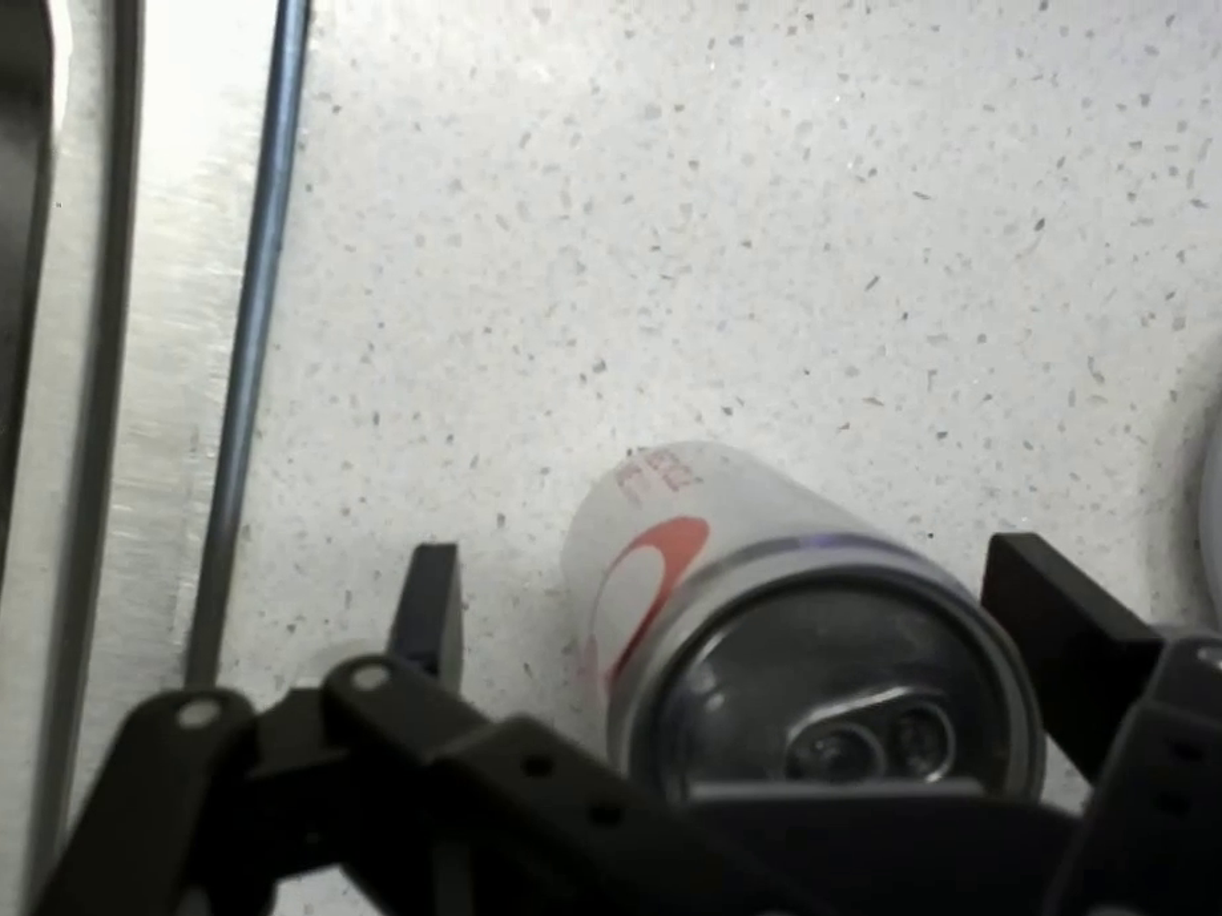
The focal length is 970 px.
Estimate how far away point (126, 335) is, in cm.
21.0
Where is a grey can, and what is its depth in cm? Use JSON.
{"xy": [798, 638], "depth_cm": 12.6}
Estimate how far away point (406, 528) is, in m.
0.223
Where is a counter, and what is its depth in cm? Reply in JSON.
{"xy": [531, 266], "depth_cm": 21.5}
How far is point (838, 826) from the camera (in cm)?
8.9
